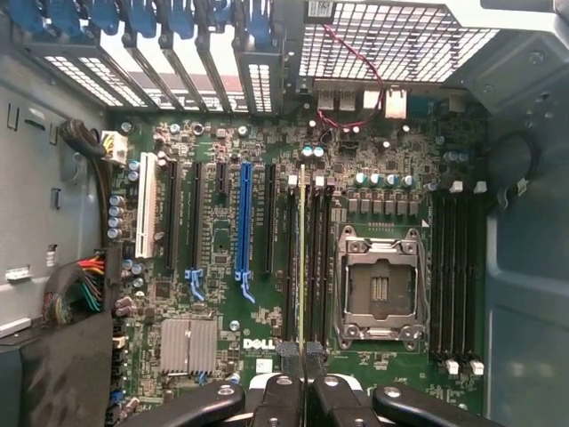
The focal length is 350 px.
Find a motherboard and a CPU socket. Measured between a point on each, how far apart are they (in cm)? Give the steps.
Motherboard: at (265, 231), depth ≈ 29.4 cm
CPU socket: at (380, 293), depth ≈ 29.6 cm
Difference across the image ≈ 11.0 cm
Depth difference = 29.6 − 29.4 = 0.2 cm
Total distance = √(difference across the image² + depth difference²) = √(11.0² + 0.2²) = 11.0 cm
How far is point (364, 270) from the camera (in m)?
0.30
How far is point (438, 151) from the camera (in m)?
0.30
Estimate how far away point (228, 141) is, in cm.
30.3
